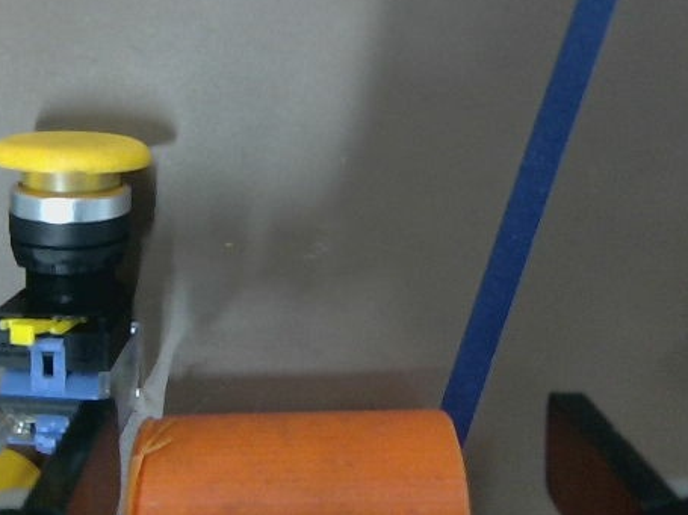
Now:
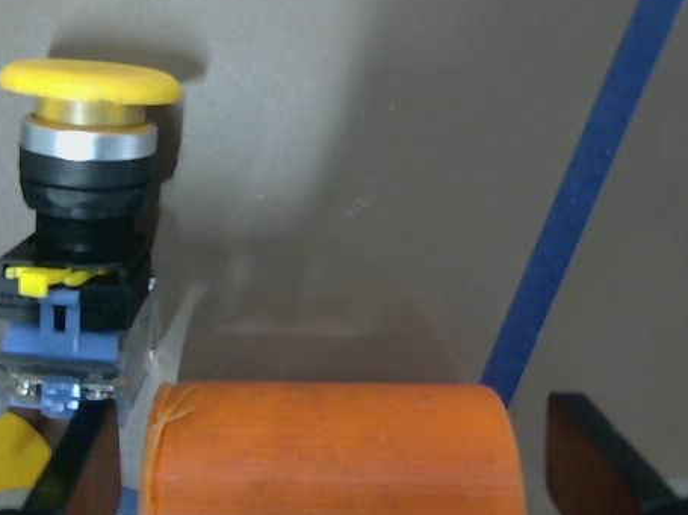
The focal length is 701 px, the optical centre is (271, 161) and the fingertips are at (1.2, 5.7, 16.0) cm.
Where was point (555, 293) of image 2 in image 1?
[505, 321]
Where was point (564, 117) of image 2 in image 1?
[500, 160]
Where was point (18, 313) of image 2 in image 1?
[12, 360]
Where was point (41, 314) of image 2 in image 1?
[32, 361]
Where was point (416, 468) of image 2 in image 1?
[372, 488]
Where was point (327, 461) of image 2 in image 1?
[291, 484]
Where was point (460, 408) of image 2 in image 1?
[412, 431]
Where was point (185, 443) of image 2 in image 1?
[163, 471]
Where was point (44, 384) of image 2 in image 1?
[37, 423]
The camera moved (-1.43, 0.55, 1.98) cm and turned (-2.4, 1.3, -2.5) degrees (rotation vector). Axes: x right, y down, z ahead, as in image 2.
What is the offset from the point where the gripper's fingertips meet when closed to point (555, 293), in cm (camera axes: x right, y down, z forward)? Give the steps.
Same point in image 1: (505, 321)
Lens distortion: small
With the camera's turn undone = (505, 321) rotated by (2.4, -1.3, 2.5) degrees = (479, 299)
Disparity in x = 479 - 555 = -76 px
Pixels from centre = 479 - 271 = 208 px
Depth = (focal length · move right - pixels from centre · move ahead) / disparity = (701 · (-1.43) - 208 · 1.98) / (-76) = (-1002.43 - 411.84) / (-76) = -1414.27 / (-76) = 18.6 cm
Right of the camera = (x - centre x) · depth / focal length = (555 - 271) · 18.6 / 701 = 7.5 cm
Down from the camera = (y - centre y) · depth / focal length = (293 - 161) · 18.6 / 701 = 3.5 cm
From the fingertips = (right, down, depth) - fingertips = (7.5, 3.5, 18.6) - (1.2, 5.7, 16.0) = (6.3, -2.2, 2.6) cm
Would the fingertips close on that exact spot? no
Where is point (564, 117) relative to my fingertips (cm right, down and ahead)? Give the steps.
Same point in image 1: (500, 160)
Lens distortion: small
With the camera's turn undone = (500, 160) rotated by (2.4, -1.3, 2.5) degrees = (483, 140)
Disparity in x = 483 - 564 = -81 px
Pixels from centre = 483 - 271 = 212 px
Depth = (focal length · move right - pixels from centre · move ahead) / disparity = (701 · (-1.43) - 212 · 1.98) / (-81) = (-1002.43 - 419.76) / (-81) = -1422.19 / (-81) = 17.6 cm
Right of the camera = (x - centre x) · depth / focal length = (564 - 271) · 17.6 / 701 = 7.4 cm
Down from the camera = (y - centre y) · depth / focal length = (117 - 161) · 17.6 / 701 = -1.1 cm
From the fingertips = (right, down, depth) - fingertips = (7.4, -1.1, 17.6) - (1.2, 5.7, 16.0) = (6.2, -6.8, 1.6) cm
Would the fingertips close on that exact spot? no
